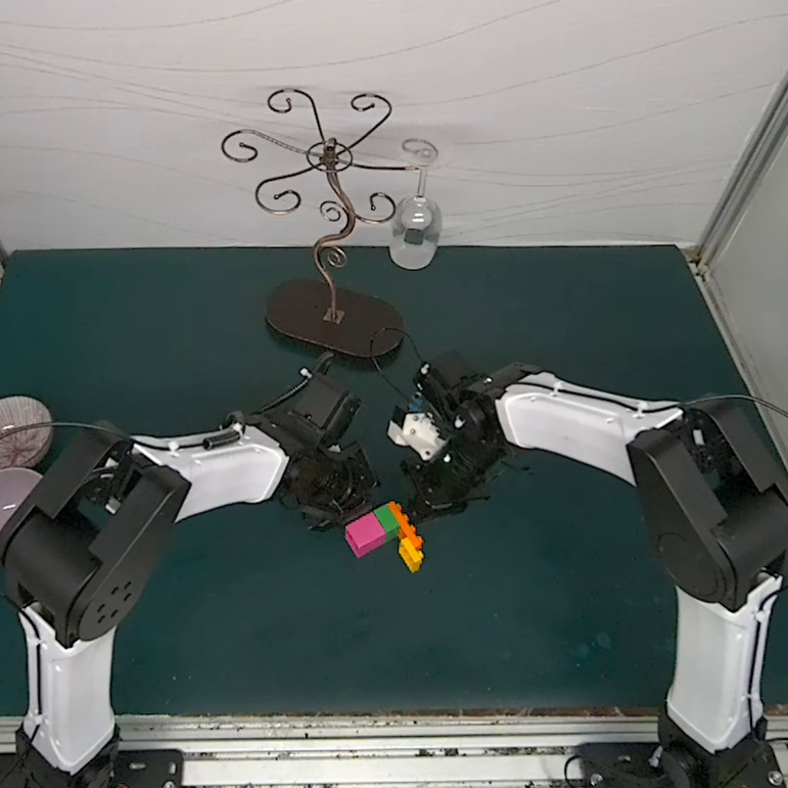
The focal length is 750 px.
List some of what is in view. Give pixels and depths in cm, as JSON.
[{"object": "bronze scroll glass stand", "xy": [317, 314], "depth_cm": 112.9}]
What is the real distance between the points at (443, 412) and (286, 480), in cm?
21.2
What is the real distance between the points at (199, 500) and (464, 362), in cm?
36.3
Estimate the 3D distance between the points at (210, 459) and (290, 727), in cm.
40.6
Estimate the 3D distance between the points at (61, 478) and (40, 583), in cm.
7.0
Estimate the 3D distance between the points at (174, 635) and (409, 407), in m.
0.379
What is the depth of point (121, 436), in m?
0.546
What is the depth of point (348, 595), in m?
0.909
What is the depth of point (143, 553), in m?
0.504
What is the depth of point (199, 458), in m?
0.587
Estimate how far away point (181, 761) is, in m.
0.764
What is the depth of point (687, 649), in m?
0.621
